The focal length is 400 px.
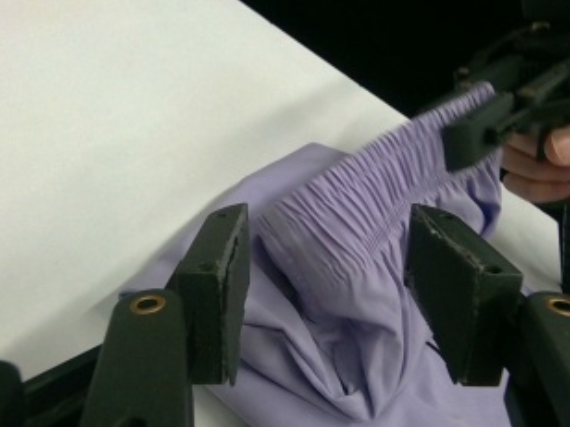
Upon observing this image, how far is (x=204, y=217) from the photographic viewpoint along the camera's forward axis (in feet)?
0.683

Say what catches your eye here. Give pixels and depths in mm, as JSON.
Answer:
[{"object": "purple garment", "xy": [337, 239], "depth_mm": 160}]

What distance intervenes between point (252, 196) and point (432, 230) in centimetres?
15.0

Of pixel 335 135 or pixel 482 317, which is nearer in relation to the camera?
pixel 482 317

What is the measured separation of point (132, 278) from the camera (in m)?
0.167

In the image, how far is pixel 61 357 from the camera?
13.7 cm

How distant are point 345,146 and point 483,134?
15.9 centimetres

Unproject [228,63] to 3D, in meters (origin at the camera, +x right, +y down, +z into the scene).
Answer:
(-0.047, -0.126, 0.335)

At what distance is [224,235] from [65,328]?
0.309ft

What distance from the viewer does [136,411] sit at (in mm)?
48

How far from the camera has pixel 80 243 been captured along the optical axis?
0.169 m

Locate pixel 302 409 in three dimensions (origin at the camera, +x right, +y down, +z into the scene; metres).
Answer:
(0.007, 0.074, 0.150)

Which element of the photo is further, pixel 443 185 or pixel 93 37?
pixel 93 37

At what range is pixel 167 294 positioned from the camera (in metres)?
0.070

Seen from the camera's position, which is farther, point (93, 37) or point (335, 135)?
point (335, 135)

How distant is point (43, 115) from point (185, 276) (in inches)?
7.25

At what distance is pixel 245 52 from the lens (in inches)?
14.36

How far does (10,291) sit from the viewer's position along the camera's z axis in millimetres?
144
